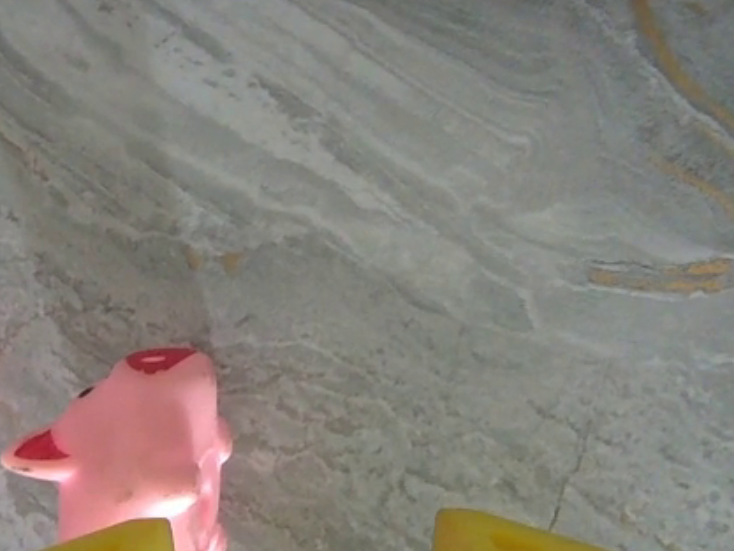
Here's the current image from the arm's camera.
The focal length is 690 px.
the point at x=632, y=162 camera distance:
12.5 centimetres.
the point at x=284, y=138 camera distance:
13.1 centimetres.
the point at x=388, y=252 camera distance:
12.8 centimetres.
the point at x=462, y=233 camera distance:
12.7 centimetres.
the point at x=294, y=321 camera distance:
12.9 centimetres.
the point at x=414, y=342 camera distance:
12.7 centimetres.
